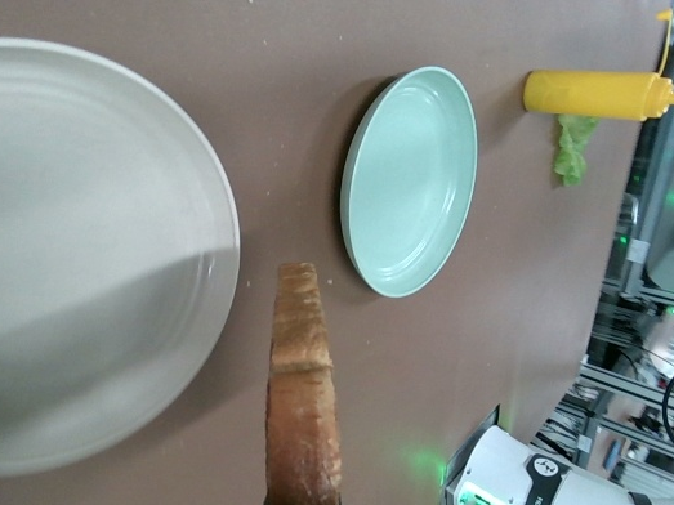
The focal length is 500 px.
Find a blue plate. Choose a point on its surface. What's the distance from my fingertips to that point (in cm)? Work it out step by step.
Where the fingertips would meet: at (305, 503), depth ≈ 16.4 cm
Blue plate: at (407, 183), depth ≈ 46.5 cm
Forward = object depth − fingertip depth = 46.5 − 16.4 = 30.1 cm
Right of the fingertips ≈ 7.6 cm
Down from the fingertips ≈ -18.4 cm
Straight-line distance = √(forward² + right² + down²) = √(30.1² + 7.6² + (-18.4)²) = 36.1 cm
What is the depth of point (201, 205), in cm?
28.8
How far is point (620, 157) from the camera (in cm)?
107.4
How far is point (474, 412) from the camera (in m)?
0.827
